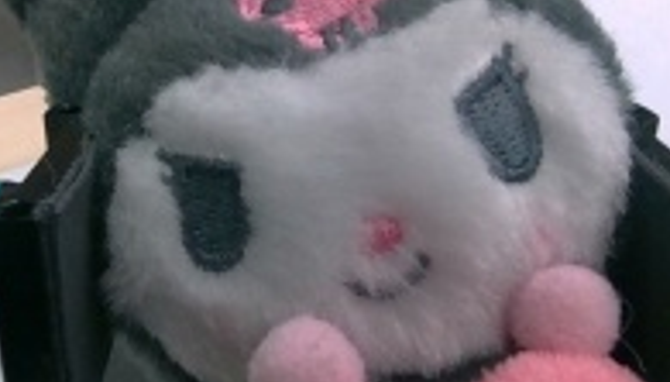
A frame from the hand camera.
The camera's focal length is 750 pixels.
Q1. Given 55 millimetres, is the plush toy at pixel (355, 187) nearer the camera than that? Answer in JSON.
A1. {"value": false}

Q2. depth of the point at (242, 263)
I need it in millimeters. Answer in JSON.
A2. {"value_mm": 77}

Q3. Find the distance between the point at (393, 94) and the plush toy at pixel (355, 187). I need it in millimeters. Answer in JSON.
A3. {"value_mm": 10}

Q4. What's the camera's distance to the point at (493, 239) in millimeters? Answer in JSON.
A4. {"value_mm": 76}

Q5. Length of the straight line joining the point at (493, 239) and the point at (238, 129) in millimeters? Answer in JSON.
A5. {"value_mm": 28}

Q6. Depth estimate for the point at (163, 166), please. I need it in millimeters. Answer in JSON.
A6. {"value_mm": 80}

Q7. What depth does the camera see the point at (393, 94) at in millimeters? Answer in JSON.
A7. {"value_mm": 76}

